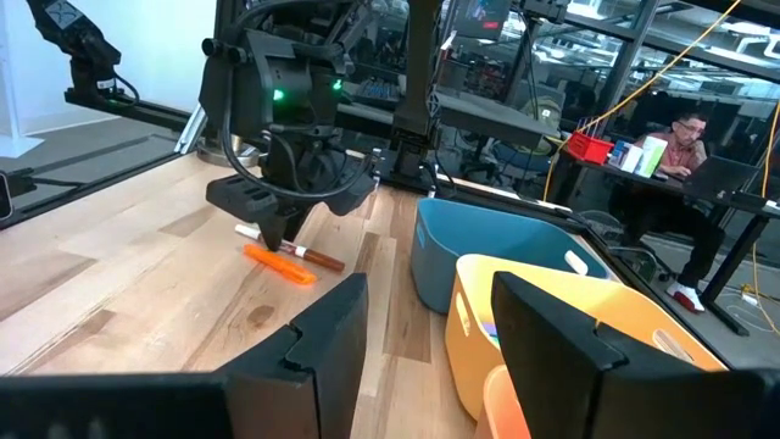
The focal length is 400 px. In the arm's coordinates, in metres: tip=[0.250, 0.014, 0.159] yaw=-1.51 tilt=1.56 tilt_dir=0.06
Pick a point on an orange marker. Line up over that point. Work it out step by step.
Orange marker: pixel (290, 270)
Spot straight below the gripper: below the image
Gap right in the image ≈ -0.078 m
Gap up in the image ≈ 0.261 m
Image right, in the arm's axes = (cos(yaw), sin(yaw)) = (cos(-1.51), sin(-1.51)) = (0.061, -0.998)
Image up, in the arm's axes = (-sin(yaw), cos(yaw)) = (0.998, 0.061)
Move = gap right × image right + gap up × image up = -0.078 × (0.061, -0.998) + 0.261 × (0.998, 0.061) = (0.256, 0.094) m
Target = tip + move = (0.250, 0.014) + (0.256, 0.094) = (0.506, 0.108) m
Length of the move = √(0.256² + 0.094²) = 0.273 m
Lined up before moving (within 0.02 m)? 0.273 ≥ 0.02, so no
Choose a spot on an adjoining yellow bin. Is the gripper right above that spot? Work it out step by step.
Adjoining yellow bin: pixel (605, 299)
Spot straight below the gripper: below the image
Gap right in the image ≈ 0.232 m
Gap up in the image ≈ 0.241 m
Image right, in the arm's axes = (cos(yaw), sin(yaw)) = (cos(-1.51), sin(-1.51)) = (0.061, -0.998)
Image up, in the arm's axes = (-sin(yaw), cos(yaw)) = (0.998, 0.061)
Move = gap right × image right + gap up × image up = 0.232 × (0.061, -0.998) + 0.241 × (0.998, 0.061) = (0.255, -0.217) m
Target = tip + move = (0.250, 0.014) + (0.255, -0.217) = (0.505, -0.203) m
Length of the move = √(0.255² + (-0.217)²) = 0.335 m
Lined up (within 0.02 m)? 0.335 ≥ 0.02, so no
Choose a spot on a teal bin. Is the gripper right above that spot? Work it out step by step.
Teal bin: pixel (458, 229)
Spot straight below the gripper: below the image
Gap right in the image ≈ 0.104 m
Gap up in the image ≈ 0.372 m
Image right, in the arm's axes = (cos(yaw), sin(yaw)) = (cos(-1.51), sin(-1.51)) = (0.061, -0.998)
Image up, in the arm's axes = (-sin(yaw), cos(yaw)) = (0.998, 0.061)
Move = gap right × image right + gap up × image up = 0.104 × (0.061, -0.998) + 0.372 × (0.998, 0.061) = (0.378, -0.081) m
Target = tip + move = (0.250, 0.014) + (0.378, -0.081) = (0.628, -0.067) m
Length of the move = √(0.378² + (-0.081)²) = 0.387 m
Lined up (within 0.02 m)? 0.387 ≥ 0.02, so no
